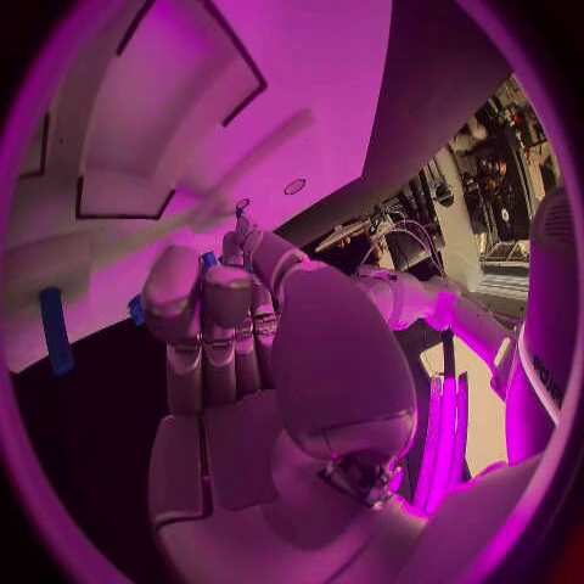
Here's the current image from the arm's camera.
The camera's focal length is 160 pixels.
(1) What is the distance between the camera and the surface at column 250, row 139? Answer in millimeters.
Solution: Close to 72 millimeters.
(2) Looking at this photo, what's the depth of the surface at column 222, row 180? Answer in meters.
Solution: I'd estimate 0.090 meters.
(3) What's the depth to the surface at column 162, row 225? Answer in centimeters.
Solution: It's about 9.1 centimeters away.
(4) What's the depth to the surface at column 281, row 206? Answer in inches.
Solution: It's roughly 7.0 inches from the lens.
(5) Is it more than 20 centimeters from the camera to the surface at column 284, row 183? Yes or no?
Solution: No.
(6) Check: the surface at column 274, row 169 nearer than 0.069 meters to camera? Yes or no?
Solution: No.
